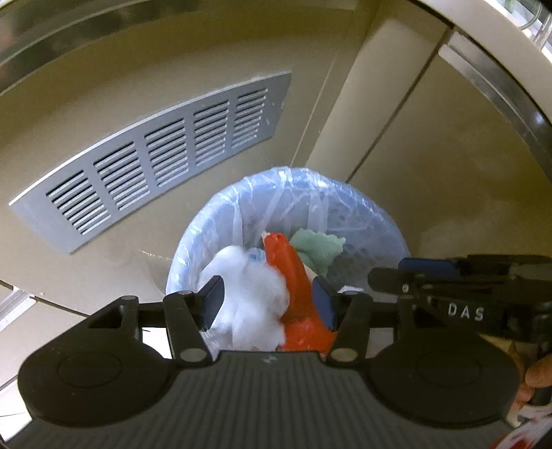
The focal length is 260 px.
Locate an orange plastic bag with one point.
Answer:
[293,276]

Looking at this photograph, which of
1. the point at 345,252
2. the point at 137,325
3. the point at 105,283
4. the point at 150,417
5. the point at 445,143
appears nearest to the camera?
the point at 150,417

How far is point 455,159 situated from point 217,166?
0.787ft

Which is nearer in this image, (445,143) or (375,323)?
(375,323)

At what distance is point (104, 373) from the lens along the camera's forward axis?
4.5 centimetres

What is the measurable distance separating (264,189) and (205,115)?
4.25 inches

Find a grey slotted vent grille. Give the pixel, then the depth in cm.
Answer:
[155,155], 16.4 cm

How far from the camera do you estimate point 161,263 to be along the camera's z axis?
1.002 feet

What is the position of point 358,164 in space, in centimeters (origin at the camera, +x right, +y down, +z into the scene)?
(11.8, -7.1, 32.3)

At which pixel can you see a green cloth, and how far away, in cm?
(317, 247), 31.7 cm

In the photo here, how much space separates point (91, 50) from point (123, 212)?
13.3cm

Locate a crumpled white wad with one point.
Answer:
(248,293)

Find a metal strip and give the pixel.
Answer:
(497, 86)

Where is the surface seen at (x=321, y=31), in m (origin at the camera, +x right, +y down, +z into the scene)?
(0.042, -0.150, 0.165)

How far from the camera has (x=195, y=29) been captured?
105mm

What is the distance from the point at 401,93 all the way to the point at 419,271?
0.602 feet

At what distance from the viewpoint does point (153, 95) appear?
125 mm

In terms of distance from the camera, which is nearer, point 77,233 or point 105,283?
point 77,233

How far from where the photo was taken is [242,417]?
4.0 centimetres

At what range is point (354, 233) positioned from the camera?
292 mm

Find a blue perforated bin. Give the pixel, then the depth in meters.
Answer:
(193, 241), 0.215 meters

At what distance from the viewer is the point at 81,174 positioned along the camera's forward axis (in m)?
0.13

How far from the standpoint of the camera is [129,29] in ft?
0.26
